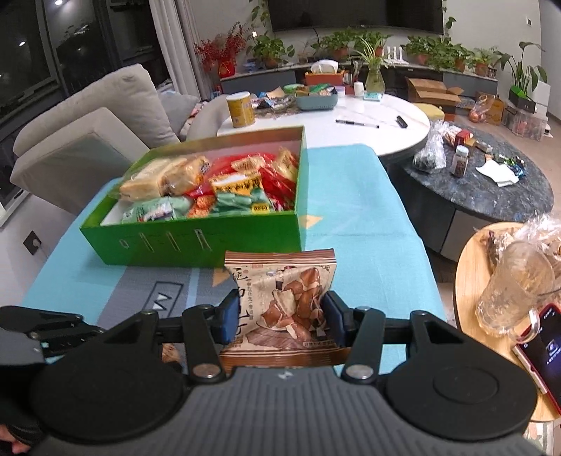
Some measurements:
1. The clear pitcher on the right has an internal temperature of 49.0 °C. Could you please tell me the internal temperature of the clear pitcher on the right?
The internal temperature of the clear pitcher is 49.0 °C.
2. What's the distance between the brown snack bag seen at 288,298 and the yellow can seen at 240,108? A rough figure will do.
83 centimeters.
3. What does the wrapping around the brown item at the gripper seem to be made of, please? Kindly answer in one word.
Plastic
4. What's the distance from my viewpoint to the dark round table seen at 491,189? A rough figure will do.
56 centimeters.
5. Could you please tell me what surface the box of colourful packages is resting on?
A light blue table
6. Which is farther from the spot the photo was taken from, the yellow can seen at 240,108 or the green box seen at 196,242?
The yellow can.
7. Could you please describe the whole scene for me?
A black gripper is in front of a brown item in clear, shiny wrapping, with a green-sided box full of colourful packages on a light blue table just beyond it. Several other tables stand around the room, holding assorted items such as a clear pitcher and a yellow container. Potted plants and a dark screen can be seen in the background.
